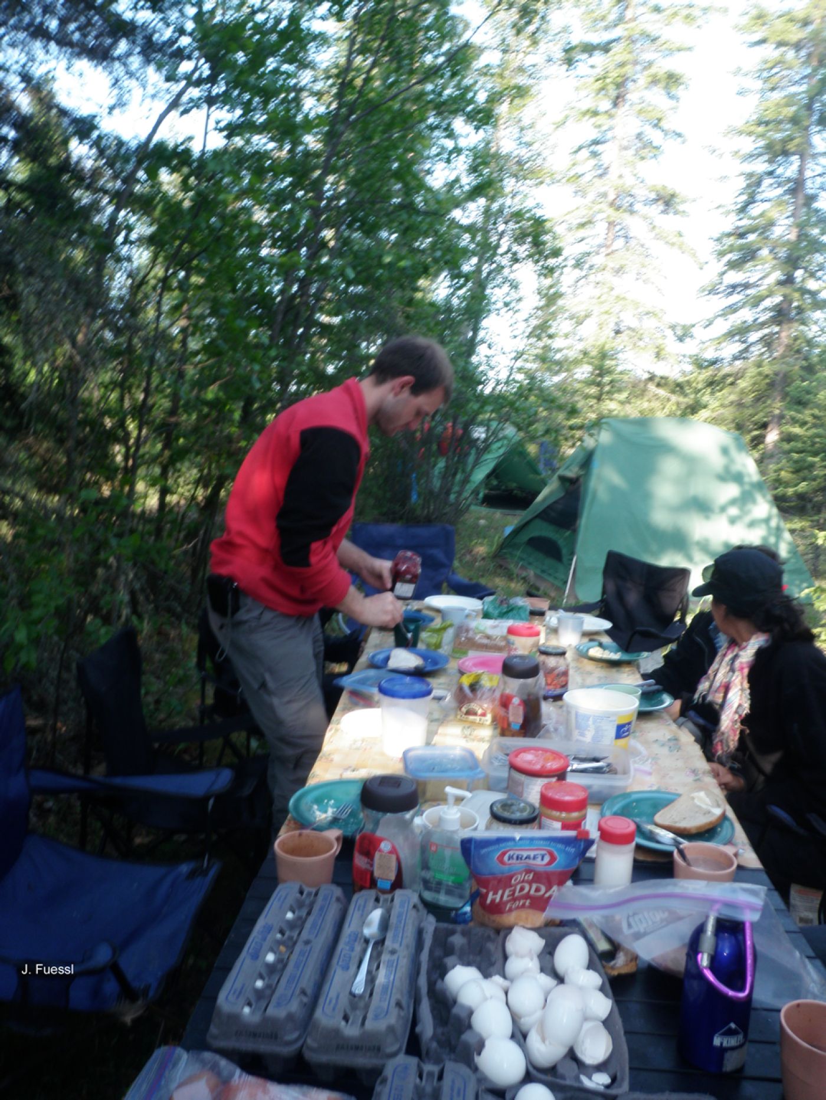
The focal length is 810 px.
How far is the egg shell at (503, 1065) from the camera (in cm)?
92.8
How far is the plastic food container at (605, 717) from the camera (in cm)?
193.8
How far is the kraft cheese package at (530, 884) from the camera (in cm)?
121.2
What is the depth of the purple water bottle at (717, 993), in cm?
103.7
